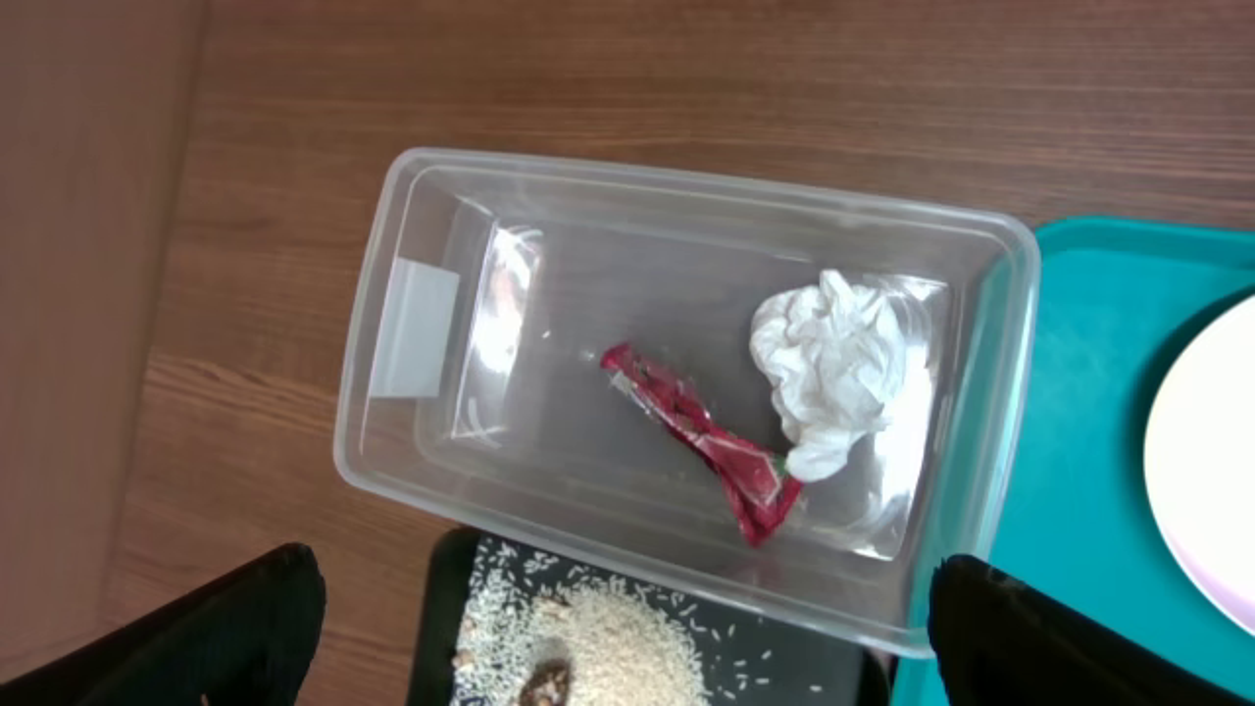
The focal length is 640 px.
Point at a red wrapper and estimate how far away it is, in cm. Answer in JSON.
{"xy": [759, 489], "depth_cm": 35.3}
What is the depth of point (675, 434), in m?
0.35
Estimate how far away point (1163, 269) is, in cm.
32.2
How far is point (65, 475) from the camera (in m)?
0.50
